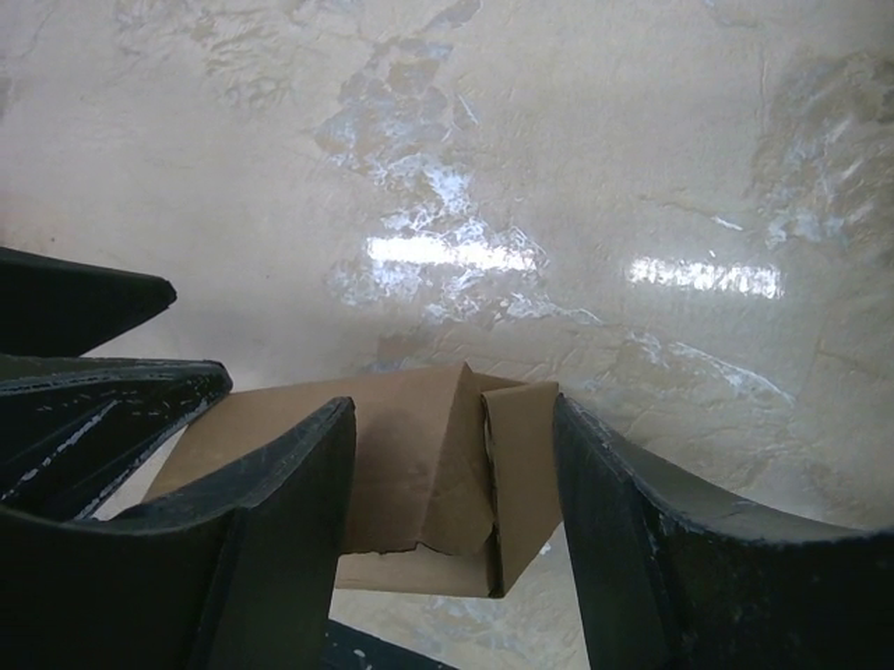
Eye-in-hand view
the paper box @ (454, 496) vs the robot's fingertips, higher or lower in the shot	lower
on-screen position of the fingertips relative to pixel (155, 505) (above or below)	above
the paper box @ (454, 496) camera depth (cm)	13.8
